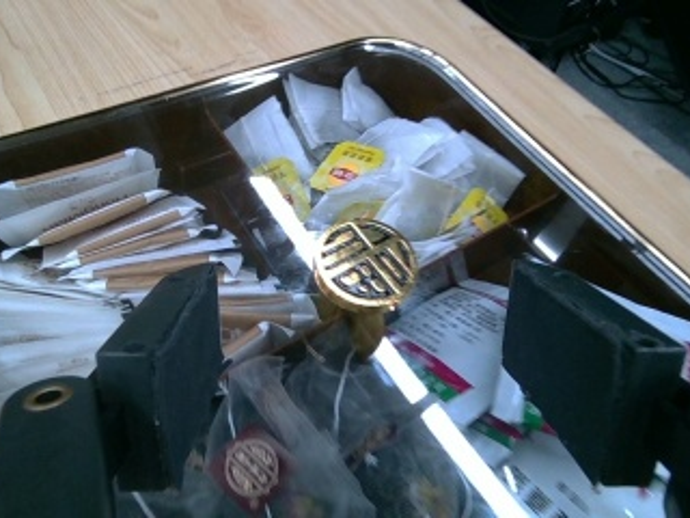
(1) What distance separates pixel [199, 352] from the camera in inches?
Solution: 3.2 in
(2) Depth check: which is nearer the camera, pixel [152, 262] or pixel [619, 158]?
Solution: pixel [152, 262]
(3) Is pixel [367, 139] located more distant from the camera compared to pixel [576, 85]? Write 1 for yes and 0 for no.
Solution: 0
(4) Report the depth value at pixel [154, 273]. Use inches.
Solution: 6.9 in
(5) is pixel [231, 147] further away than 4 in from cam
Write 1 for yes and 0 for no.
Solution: 1
